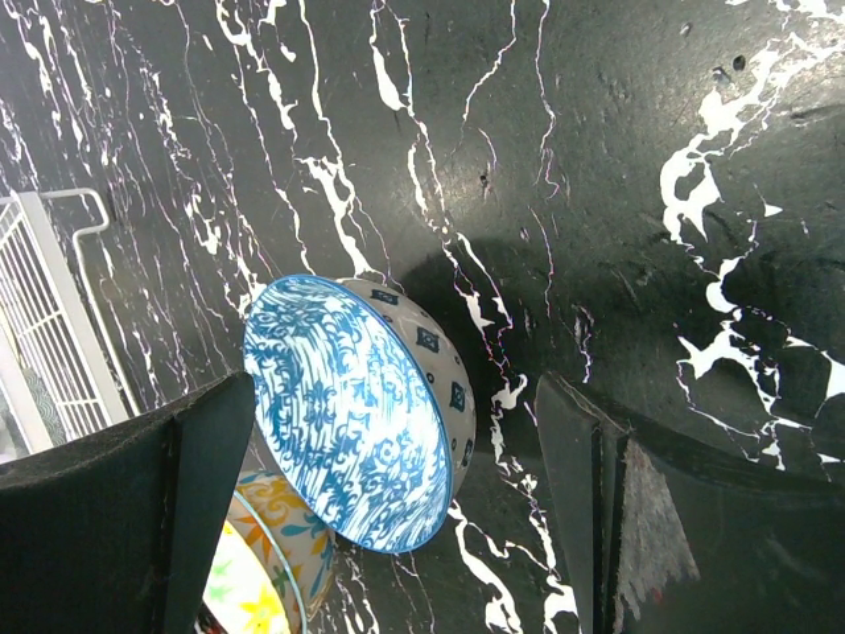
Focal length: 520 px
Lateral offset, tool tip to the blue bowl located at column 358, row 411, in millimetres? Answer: left: 23
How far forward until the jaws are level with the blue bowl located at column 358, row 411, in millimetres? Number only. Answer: 49
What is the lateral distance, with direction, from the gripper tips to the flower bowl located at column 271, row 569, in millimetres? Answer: left: 73
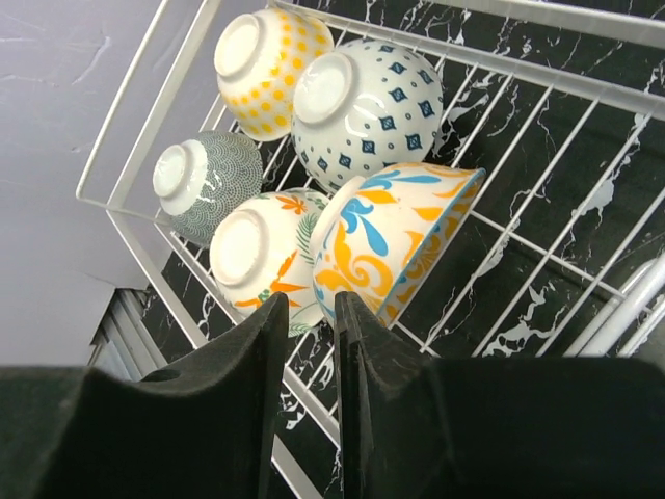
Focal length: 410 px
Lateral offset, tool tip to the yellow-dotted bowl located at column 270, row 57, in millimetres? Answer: left: 37
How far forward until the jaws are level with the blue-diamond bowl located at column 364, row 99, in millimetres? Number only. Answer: 150
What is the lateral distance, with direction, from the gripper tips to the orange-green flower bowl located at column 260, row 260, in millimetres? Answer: left: 40
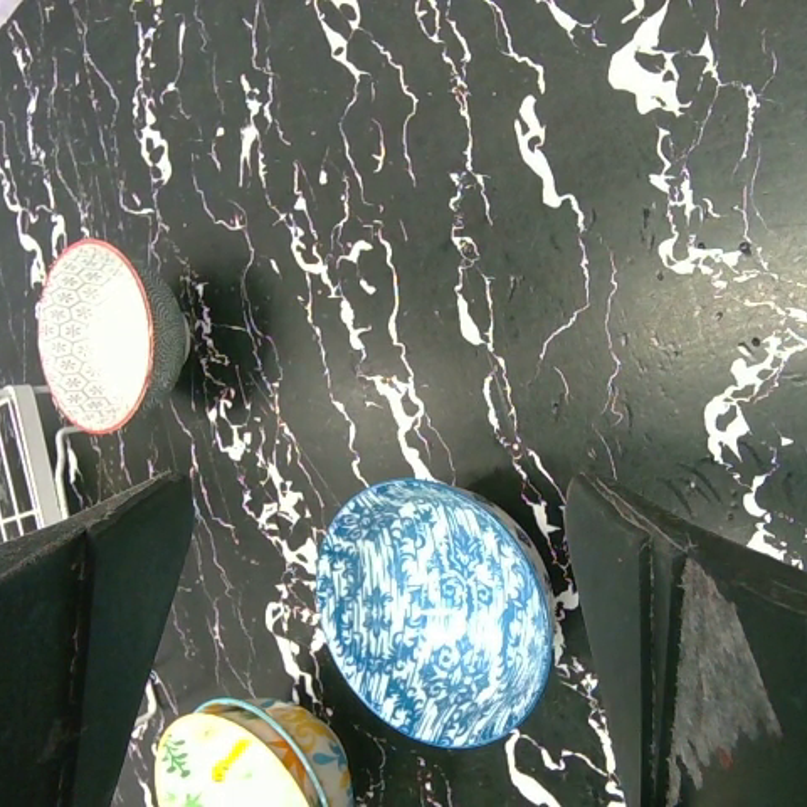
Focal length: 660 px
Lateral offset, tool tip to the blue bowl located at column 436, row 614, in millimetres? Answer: right: 20
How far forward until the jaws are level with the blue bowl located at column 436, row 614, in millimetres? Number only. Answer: 50
